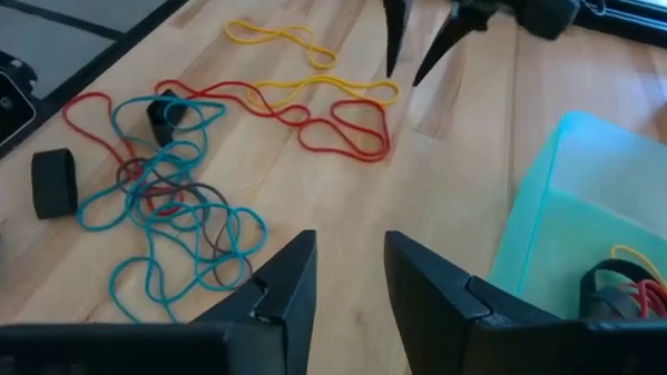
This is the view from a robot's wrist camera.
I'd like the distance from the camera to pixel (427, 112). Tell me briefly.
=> About 13.5 inches from the camera.
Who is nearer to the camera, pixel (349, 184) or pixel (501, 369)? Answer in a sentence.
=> That would be pixel (501, 369).
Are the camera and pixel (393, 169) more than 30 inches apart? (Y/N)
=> N.
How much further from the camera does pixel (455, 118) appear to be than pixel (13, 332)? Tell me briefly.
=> Roughly 12.2 inches.
